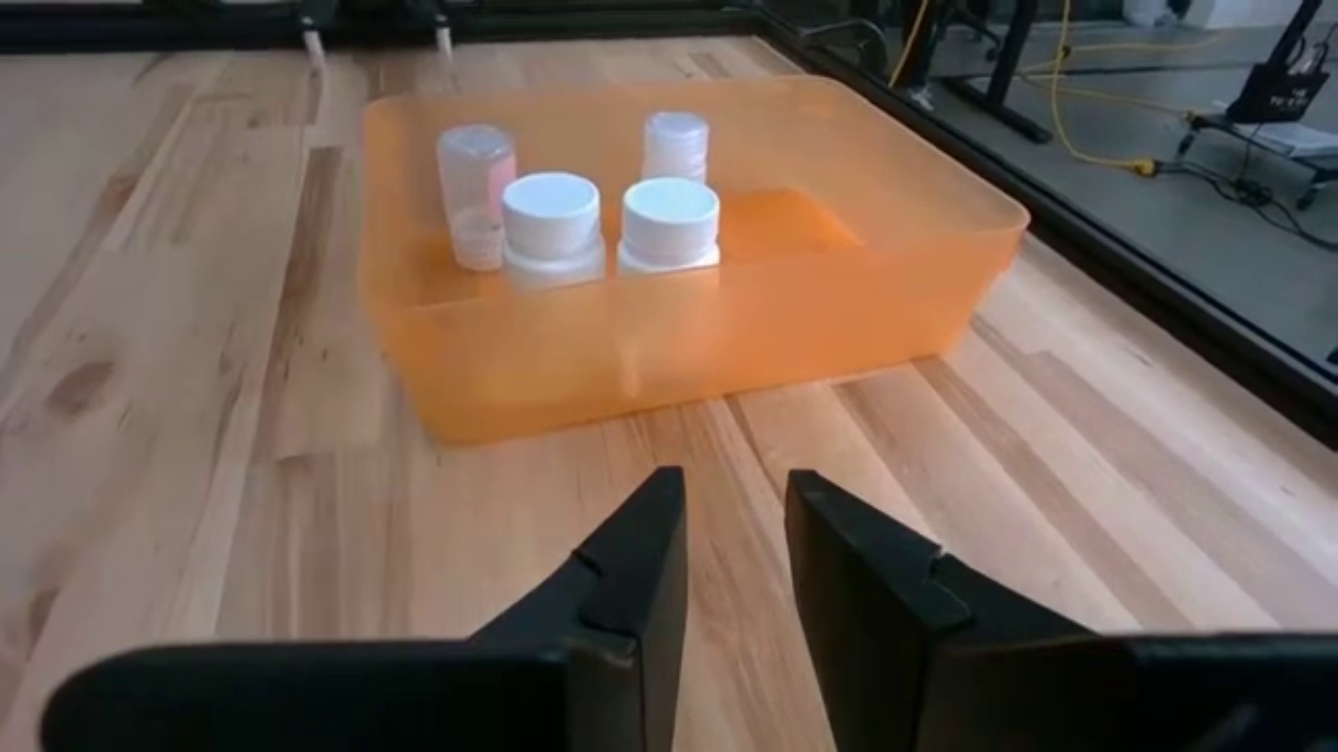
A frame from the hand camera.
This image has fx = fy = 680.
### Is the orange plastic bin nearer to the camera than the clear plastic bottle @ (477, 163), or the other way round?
The clear plastic bottle

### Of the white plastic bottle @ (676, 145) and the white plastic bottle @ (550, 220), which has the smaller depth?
The white plastic bottle @ (550, 220)

